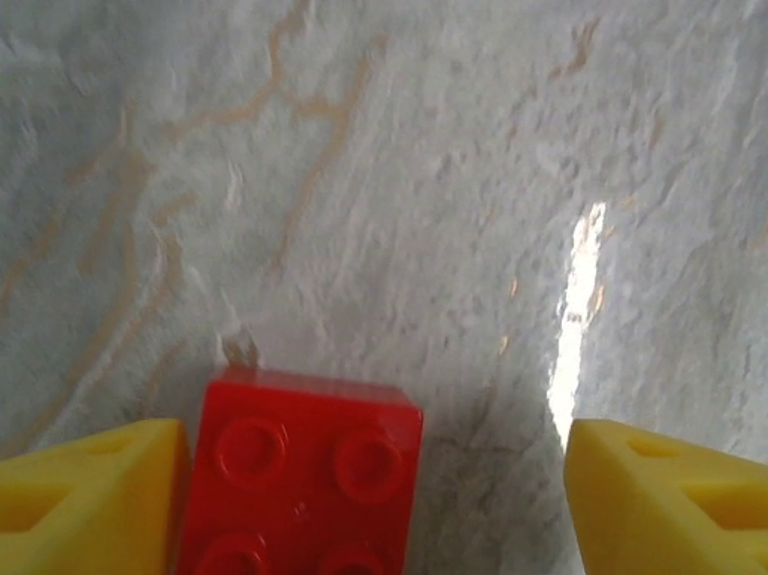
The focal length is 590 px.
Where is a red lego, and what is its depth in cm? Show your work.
Position in the image: (307, 462)
Endpoints: (193, 475), (411, 505)
Size in pixels = sqrt((411 - 193)**2 + (505 - 475)**2) = 220 px
Physical size ~ 3.1 cm
Distance = focal length * physical size / size in pixels = 590 * 3.1 / 220 = 8.3 cm
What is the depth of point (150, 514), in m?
0.078
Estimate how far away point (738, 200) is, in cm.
11.6
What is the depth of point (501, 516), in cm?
10.4
